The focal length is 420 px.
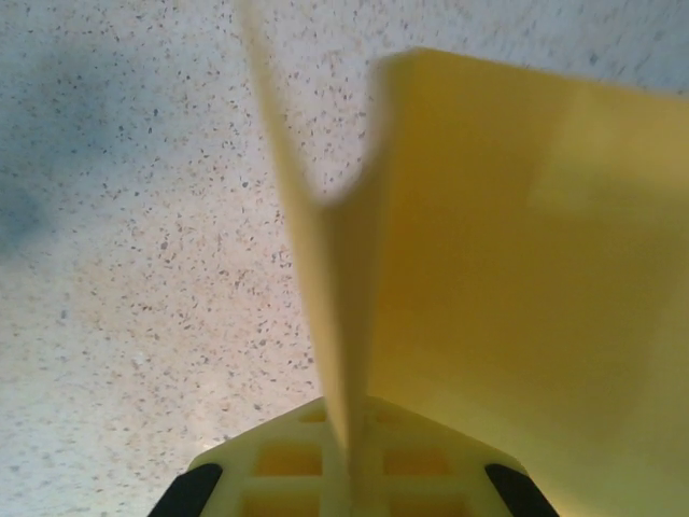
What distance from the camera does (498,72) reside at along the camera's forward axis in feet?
0.69

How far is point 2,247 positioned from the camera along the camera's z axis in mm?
285

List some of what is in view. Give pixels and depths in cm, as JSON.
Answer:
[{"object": "folded paper plane", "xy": [517, 269], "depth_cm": 20.6}]

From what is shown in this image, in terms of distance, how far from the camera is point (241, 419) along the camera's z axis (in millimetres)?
233

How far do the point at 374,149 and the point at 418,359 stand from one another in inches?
4.44

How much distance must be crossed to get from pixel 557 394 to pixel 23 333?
323mm

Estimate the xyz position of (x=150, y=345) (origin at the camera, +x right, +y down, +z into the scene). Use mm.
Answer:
(-117, 49, 251)

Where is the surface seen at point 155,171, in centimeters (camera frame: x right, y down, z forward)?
(-11.7, -5.6, 25.8)

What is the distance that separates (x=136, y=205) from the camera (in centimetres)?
26.0

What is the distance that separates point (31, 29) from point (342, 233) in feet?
0.88

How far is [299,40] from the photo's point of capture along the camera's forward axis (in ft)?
0.78

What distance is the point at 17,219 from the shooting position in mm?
284

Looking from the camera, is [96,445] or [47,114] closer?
[96,445]

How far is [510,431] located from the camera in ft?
0.66

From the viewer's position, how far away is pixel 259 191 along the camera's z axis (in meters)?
0.24

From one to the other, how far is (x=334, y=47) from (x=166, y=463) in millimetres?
256

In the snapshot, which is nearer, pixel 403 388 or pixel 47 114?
pixel 403 388

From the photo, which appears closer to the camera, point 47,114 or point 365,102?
point 365,102
